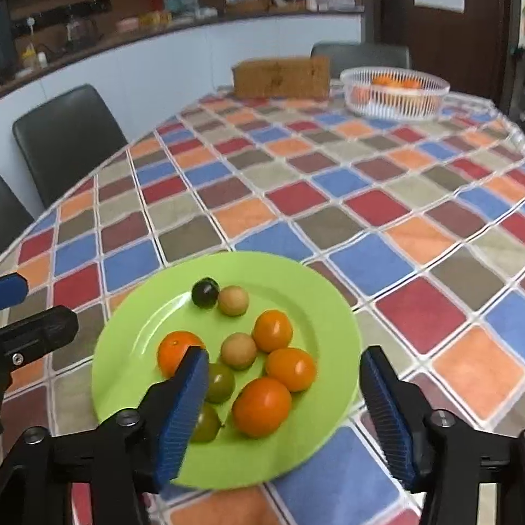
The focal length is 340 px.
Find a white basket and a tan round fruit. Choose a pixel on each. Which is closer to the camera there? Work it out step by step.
White basket: at (365, 98), depth ≈ 67.9 cm
Tan round fruit: at (238, 349), depth ≈ 24.1 cm
Comparison: 24.1 < 67.9
Answer: tan round fruit
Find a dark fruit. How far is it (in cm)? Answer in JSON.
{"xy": [204, 293], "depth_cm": 28.7}
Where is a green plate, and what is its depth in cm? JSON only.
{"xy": [159, 308], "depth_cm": 29.1}
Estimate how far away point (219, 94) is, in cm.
91.6
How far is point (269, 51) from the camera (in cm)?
162.5
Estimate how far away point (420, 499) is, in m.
0.166
